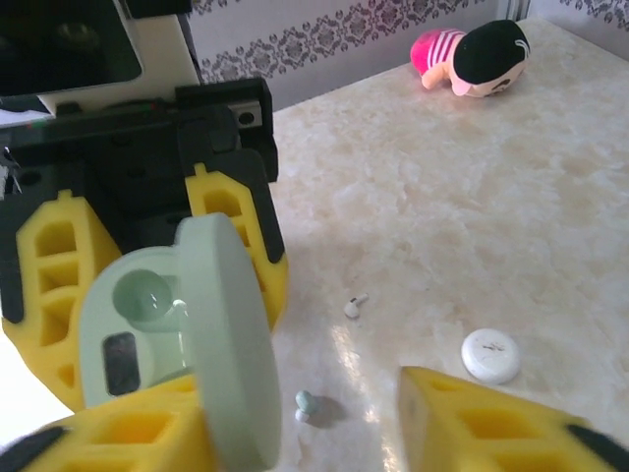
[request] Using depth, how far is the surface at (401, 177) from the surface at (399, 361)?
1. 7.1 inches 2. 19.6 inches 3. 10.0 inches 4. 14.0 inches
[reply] 3.
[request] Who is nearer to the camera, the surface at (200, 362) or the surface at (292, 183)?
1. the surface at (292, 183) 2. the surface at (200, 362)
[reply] 2.
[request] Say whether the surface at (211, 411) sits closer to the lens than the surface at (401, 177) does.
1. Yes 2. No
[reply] 1.
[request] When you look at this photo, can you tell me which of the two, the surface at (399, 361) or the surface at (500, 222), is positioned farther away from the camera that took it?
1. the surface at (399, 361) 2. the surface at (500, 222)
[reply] 2.
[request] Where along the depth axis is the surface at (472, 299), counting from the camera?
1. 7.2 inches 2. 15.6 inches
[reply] 2.
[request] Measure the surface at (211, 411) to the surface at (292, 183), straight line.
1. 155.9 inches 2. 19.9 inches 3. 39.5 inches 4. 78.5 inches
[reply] 2.
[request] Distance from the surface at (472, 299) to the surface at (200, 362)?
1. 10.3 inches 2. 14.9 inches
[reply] 2.
